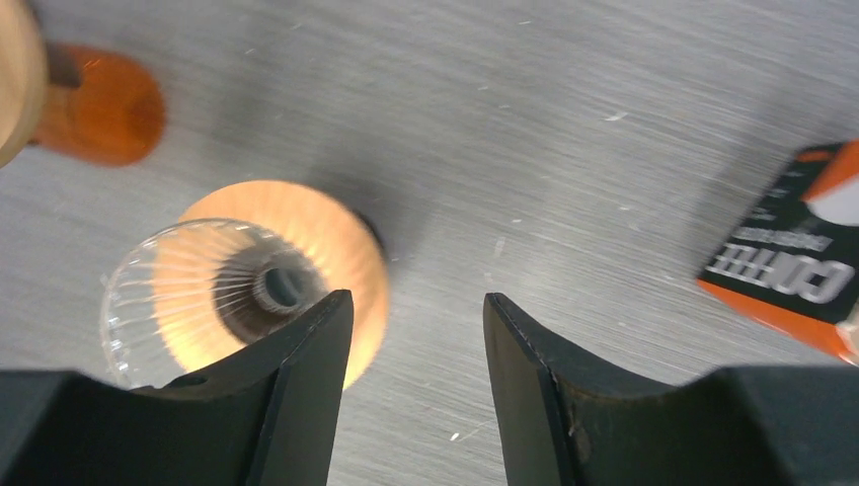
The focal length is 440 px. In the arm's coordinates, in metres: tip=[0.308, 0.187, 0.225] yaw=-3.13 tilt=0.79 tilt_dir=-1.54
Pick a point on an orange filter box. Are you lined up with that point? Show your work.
Orange filter box: pixel (779, 272)
Spot straight below the gripper: (426, 249)
Error right in the image: about 0.232 m
Error up in the image: about -0.010 m
Image right, in the arm's axes = (cos(yaw), sin(yaw)) = (cos(-3.13), sin(-3.13)) = (-1.000, -0.012)
Image up, in the arm's axes = (-sin(yaw), cos(yaw)) = (0.012, -1.000)
Move = error right * image right + error up * image up = 0.232 * (-1.000, -0.012) + (-0.010) * (0.012, -1.000) = (-0.232, 0.007) m
New position = tip + move = (0.308, 0.187) + (-0.232, 0.007) = (0.076, 0.194) m
Distance to move = sqrt((-0.232)^2 + 0.007^2) = 0.232 m
Lined up (within 0.02 m)? 0.232 >= 0.02, so no
